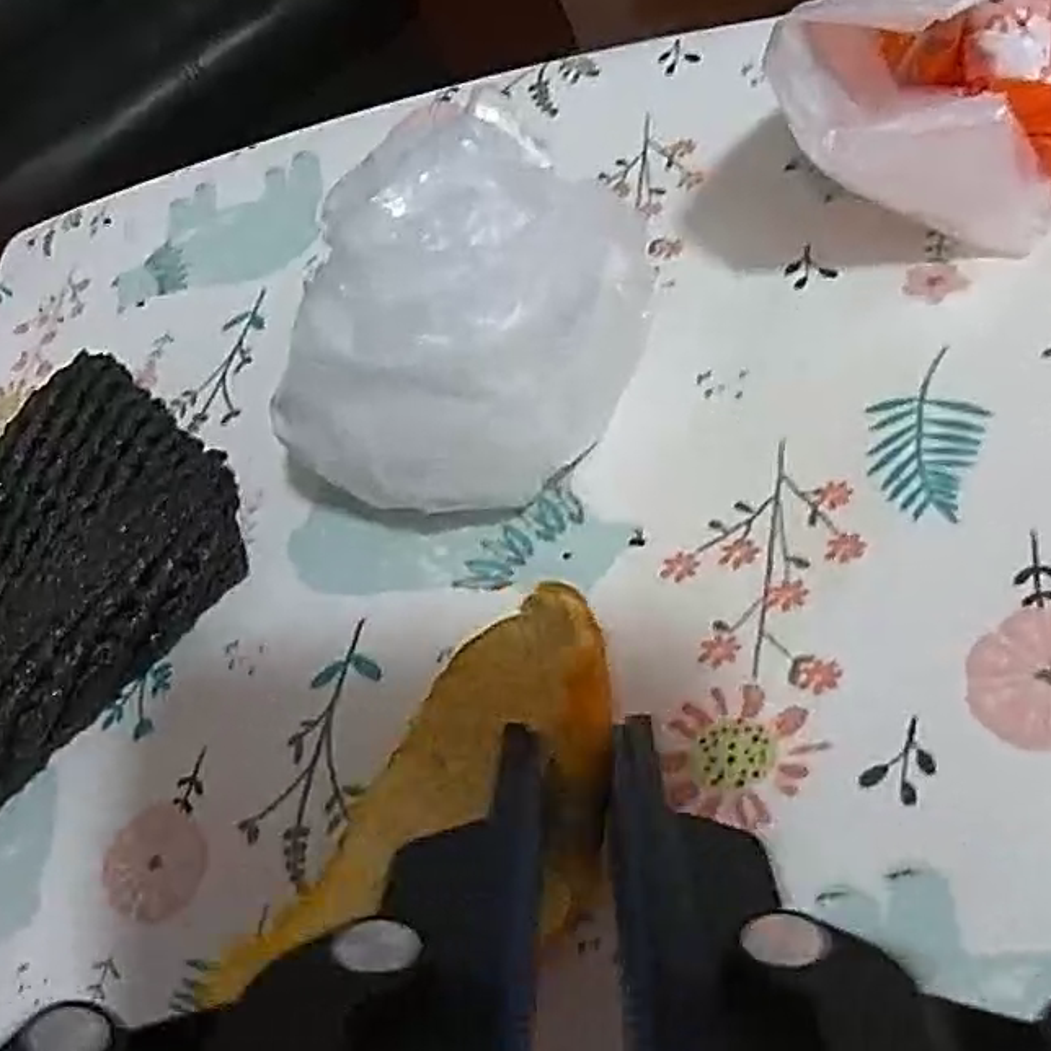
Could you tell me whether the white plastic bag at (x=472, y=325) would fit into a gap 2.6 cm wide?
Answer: no
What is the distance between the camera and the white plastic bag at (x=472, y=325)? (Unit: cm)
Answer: 13.0
